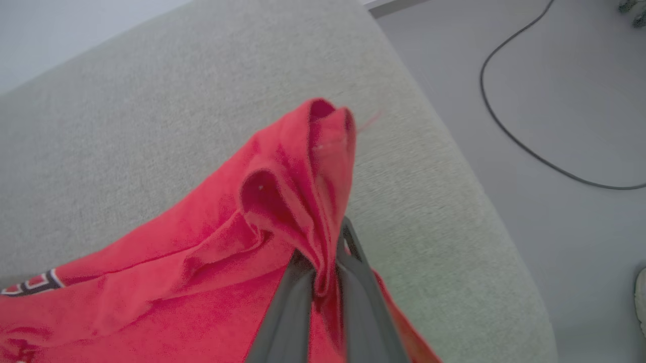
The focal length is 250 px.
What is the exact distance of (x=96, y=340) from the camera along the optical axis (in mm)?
194

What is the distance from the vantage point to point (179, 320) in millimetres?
192

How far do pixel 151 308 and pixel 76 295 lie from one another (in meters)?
0.063

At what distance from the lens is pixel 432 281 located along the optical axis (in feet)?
0.593

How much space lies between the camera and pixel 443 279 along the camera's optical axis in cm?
18.0

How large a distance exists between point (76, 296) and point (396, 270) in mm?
252

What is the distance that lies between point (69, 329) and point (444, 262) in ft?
0.986

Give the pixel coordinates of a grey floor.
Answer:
[580,100]

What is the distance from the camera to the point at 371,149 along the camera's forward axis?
0.215 m

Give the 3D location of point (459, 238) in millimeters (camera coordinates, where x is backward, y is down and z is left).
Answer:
(-187, 43, -102)

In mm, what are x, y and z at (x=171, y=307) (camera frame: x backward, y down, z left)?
(-193, 99, 119)

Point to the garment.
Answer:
(283, 201)

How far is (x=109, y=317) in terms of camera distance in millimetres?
188

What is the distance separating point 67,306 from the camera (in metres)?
0.190

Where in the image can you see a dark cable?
[498, 122]

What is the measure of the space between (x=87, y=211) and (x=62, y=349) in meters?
0.120

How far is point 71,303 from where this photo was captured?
19.0cm
